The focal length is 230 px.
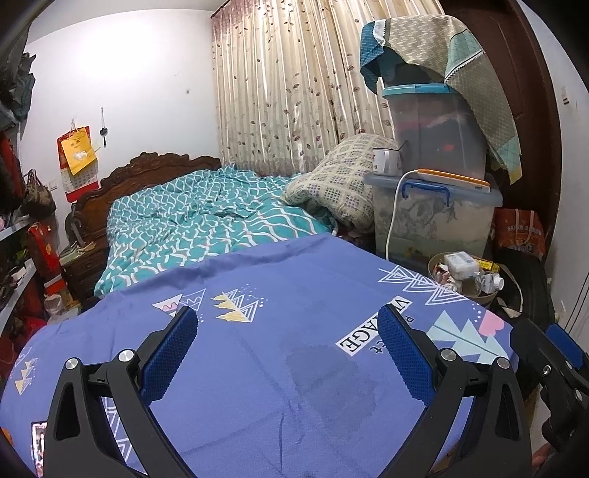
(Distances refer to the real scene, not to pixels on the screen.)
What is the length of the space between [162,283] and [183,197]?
1427mm

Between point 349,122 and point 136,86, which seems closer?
point 349,122

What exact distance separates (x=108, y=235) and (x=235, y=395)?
166.0 centimetres

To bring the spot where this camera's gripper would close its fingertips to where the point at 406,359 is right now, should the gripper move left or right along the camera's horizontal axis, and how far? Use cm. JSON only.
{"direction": "right", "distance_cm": 5.0}

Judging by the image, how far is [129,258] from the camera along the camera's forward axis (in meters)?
0.75

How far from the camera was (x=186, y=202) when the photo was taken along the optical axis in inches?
67.57

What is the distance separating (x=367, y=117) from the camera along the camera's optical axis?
3.852ft

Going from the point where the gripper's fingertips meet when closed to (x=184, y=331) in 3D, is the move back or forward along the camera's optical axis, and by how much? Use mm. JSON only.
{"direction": "back", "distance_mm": 37}

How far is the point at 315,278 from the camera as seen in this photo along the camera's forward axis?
1.665 feet

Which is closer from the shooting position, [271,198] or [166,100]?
[271,198]

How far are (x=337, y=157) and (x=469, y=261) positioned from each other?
0.75m

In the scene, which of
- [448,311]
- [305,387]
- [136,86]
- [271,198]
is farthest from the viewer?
[136,86]

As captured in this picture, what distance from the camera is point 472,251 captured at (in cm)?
51.3

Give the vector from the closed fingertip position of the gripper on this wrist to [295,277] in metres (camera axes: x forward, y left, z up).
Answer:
(0.394, -0.014, -0.036)

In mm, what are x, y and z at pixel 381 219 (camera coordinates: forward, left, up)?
(724, -315, 94)

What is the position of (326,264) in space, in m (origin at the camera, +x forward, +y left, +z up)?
(0.556, -0.093, -0.043)

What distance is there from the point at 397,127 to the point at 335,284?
1.760 ft

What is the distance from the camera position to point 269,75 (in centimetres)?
149.7

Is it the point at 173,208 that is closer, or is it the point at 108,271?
the point at 108,271

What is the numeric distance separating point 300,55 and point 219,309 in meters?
1.75

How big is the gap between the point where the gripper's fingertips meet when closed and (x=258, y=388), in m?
0.20

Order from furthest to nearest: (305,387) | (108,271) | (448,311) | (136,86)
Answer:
(136,86)
(108,271)
(448,311)
(305,387)

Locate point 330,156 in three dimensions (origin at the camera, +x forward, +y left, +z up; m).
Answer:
(1.044, -0.203, 0.449)

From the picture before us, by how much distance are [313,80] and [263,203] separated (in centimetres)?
100.1

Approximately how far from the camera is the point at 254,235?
2.547ft

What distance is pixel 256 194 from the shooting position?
5.371 feet

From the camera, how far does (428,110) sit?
487 millimetres
